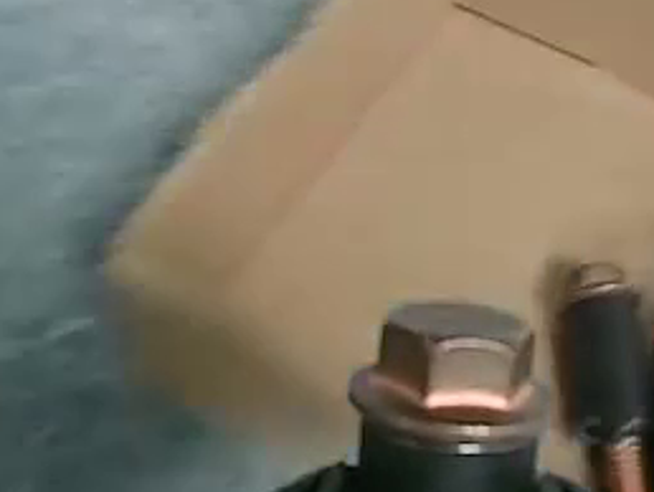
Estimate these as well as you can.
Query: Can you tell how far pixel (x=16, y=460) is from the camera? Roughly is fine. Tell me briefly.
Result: Pixel (x=16, y=460) appears at a camera distance of 11 in.
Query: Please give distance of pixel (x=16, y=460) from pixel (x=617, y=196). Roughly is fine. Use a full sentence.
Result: A string stretched from pixel (x=16, y=460) to pixel (x=617, y=196) would measure 7 in.
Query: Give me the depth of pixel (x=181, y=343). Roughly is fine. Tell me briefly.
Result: Pixel (x=181, y=343) sits 10 in from the camera.
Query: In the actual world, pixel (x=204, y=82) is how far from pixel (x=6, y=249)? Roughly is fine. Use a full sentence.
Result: Measured point to point, pixel (x=204, y=82) and pixel (x=6, y=249) are 3 in apart.
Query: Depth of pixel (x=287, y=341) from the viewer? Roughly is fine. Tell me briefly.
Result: The camera depth at pixel (x=287, y=341) is 9 in.
